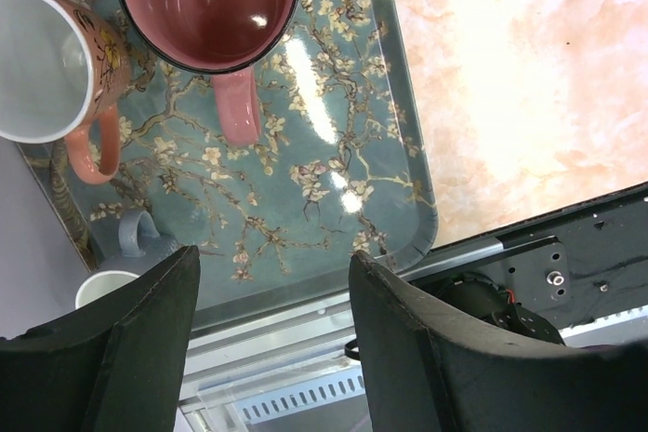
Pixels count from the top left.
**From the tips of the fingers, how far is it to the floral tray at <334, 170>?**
It measures 20.3 centimetres.

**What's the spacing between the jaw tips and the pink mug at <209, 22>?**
Looks like 21.7 centimetres.

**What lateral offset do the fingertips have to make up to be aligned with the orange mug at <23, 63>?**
I'd say 15.5 centimetres to the left.

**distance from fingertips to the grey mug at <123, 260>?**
I estimate 17.4 centimetres.

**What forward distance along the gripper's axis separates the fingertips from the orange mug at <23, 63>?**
I'd say 14.8 centimetres.

